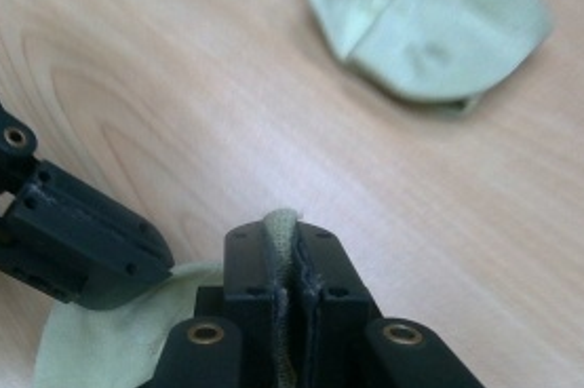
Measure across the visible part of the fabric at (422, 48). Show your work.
Real span ≈ 7.3 cm
Edges: (332, 48), (534, 48)
Apparent span = 534 - 332 = 202 px
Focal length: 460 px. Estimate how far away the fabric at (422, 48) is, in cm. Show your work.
Distance from the camera = focal length × real span / apparent span = 460 × 7.3 / 202 = 16.6 cm
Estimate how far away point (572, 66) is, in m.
0.181
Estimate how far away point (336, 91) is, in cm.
17.7
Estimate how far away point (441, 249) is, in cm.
14.5
